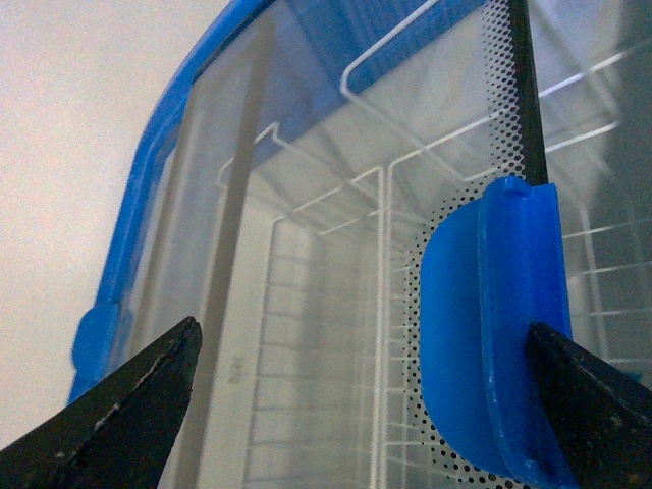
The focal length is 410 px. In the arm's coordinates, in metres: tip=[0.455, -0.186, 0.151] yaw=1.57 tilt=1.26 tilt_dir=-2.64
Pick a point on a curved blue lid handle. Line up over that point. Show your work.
Curved blue lid handle: pixel (479, 337)
Spot straight below the gripper: (435, 350)
Error right in the image ~ 0.015 m
Error up in the image ~ 0.001 m
Image right, in the arm's axes = (cos(yaw), sin(yaw)) = (cos(1.57), sin(1.57)) = (0.001, 1.000)
Image up, in the arm's axes = (-sin(yaw), cos(yaw)) = (-1.000, 0.001)
Move = error right * image right + error up * image up = 0.015 * (0.001, 1.000) + 0.001 * (-1.000, 0.001) = (-0.001, 0.015) m
Target = tip + move = (0.455, -0.186) + (-0.001, 0.015) = (0.454, -0.171) m
Length of the move = sqrt((-0.001)**2 + 0.015**2) = 0.015 m
Lined up to begin with (within 0.02 m)? 0.015 < 0.02, so yes
